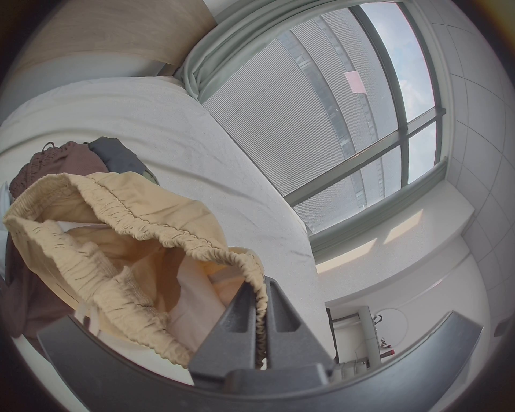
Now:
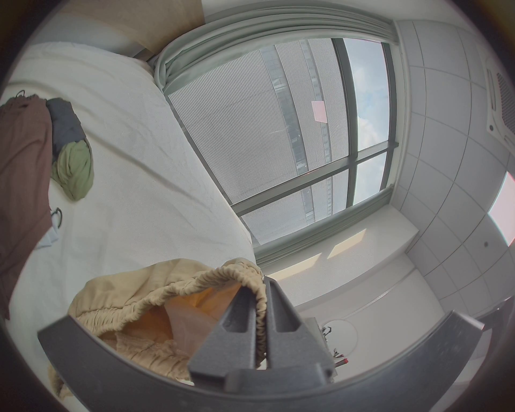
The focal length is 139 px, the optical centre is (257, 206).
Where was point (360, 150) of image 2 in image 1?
[409, 121]
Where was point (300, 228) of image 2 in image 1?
[354, 213]
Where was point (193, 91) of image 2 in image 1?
[227, 92]
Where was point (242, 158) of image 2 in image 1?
[289, 149]
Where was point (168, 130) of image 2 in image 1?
[215, 137]
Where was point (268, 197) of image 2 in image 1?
[320, 185]
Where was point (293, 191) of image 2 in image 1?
[345, 175]
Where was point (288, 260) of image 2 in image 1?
[343, 247]
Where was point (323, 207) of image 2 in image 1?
[377, 189]
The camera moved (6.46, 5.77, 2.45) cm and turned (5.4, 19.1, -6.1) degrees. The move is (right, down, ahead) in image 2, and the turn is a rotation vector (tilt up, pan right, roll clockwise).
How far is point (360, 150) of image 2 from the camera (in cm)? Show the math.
Same point in image 1: (409, 121)
Lens distortion: too large to triangulate
Estimated depth ≈ 152.6 cm
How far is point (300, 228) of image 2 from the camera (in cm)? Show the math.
Same point in image 1: (354, 213)
Lens distortion: too large to triangulate
Estimated depth ≈ 199.3 cm
